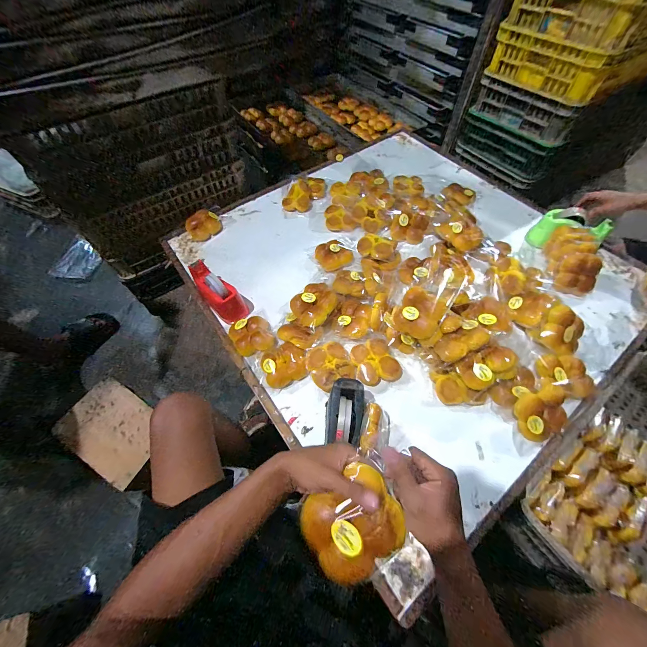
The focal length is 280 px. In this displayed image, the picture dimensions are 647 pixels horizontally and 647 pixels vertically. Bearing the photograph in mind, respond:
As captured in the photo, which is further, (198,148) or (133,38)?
(198,148)

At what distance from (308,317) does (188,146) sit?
648mm

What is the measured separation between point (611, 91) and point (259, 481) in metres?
1.452

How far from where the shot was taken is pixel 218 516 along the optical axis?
1.143 ft

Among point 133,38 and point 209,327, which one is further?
point 209,327

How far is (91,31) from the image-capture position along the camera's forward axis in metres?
0.602

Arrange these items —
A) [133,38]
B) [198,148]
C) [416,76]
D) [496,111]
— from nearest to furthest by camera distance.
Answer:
[133,38] < [198,148] < [496,111] < [416,76]

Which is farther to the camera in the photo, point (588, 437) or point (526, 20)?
point (526, 20)

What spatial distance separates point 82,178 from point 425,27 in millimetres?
1421

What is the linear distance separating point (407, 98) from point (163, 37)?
1078 millimetres

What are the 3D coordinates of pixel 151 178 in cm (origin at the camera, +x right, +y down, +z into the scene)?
(-51.6, -43.5, 83.9)

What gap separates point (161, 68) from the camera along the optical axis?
72.3 centimetres

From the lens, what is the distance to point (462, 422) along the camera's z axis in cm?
63.0

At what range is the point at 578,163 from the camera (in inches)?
41.20

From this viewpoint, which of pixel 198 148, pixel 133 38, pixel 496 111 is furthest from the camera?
pixel 496 111

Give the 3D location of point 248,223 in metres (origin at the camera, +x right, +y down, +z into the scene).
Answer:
(-0.268, -0.358, 1.008)

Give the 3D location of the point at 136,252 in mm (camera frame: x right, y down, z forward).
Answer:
(-647, -246, 970)

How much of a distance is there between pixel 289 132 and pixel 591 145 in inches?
47.50

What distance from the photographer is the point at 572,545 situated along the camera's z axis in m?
0.548

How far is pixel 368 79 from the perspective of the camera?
4.592ft

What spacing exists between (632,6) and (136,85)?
4.266 ft

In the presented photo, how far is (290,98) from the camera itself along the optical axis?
4.837 feet

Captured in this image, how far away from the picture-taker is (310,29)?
1.317 metres
